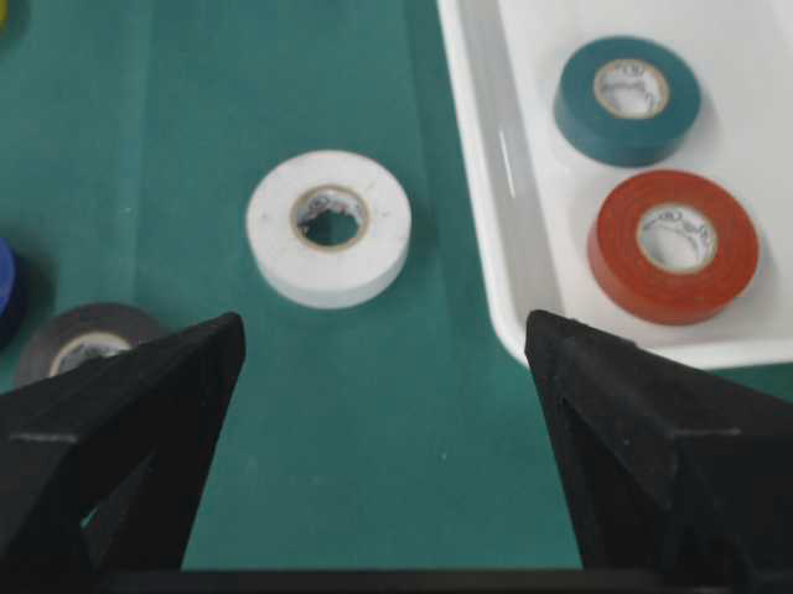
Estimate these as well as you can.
Please work out how wide the white roll is. Answer: 74 mm
